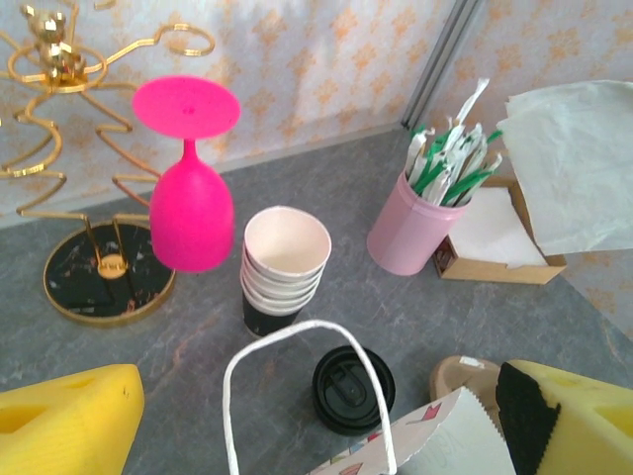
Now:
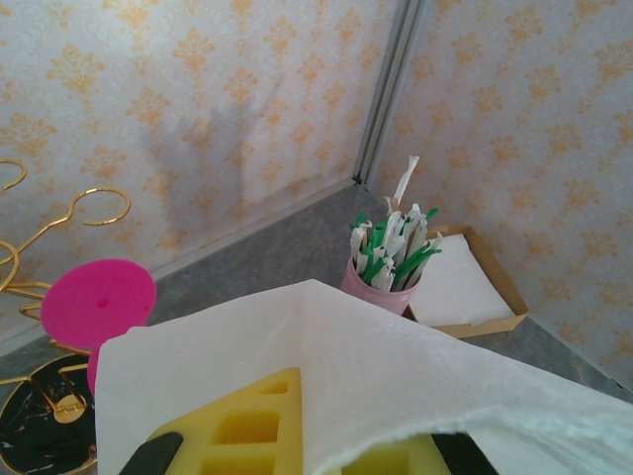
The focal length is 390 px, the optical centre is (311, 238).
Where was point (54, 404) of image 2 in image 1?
[100, 259]
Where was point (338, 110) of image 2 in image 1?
[403, 41]
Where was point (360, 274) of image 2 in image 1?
[412, 185]
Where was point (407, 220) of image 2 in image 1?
[468, 139]
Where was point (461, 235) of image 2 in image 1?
[505, 188]
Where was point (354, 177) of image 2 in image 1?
[403, 122]
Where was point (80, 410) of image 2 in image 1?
[121, 270]
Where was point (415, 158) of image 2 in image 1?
[484, 82]
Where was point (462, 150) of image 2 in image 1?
hidden
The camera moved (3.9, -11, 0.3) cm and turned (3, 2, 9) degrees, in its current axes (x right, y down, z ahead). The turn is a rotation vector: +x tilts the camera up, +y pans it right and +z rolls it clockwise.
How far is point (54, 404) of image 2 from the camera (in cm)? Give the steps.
In image 1: (100, 259)
Lens distortion: small
Corrected for the turn = (100, 259) rotated by (-3, -2, -9) degrees = (88, 315)
Disparity in y = 315 - 404 = -89 px
Pixels from centre = 315 - 238 = 77 px
Depth = (focal length · move down - pixels from centre · move ahead) / disparity = (390 · (-11) - 77 · 0.3) / (-89) = (-4290 - 23.1) / (-89) = -4313.1 / (-89) = 48.5 cm
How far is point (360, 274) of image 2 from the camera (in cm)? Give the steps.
In image 1: (412, 185)
Lens distortion: small
Corrected for the turn = (412, 185) rotated by (-3, -2, -9) degrees = (389, 192)
Disparity in y = 192 - 274 = -82 px
Pixels from centre = 192 - 238 = -46 px
Depth = (focal length · move down - pixels from centre · move ahead) / disparity = (390 · (-11) - (-46) · 0.3) / (-82) = (-4290 - (-13.8)) / (-82) = -4276.2 / (-82) = 52.1 cm
